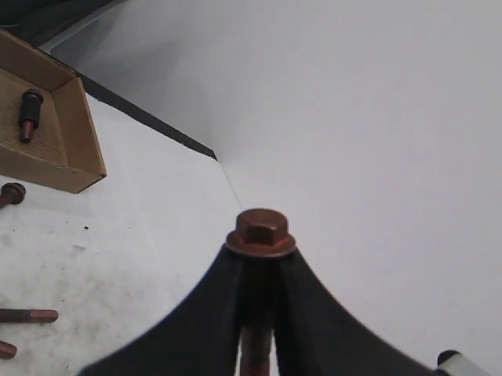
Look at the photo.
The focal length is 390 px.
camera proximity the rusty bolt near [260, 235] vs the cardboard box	rusty bolt
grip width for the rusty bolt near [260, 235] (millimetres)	17
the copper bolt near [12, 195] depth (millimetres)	338
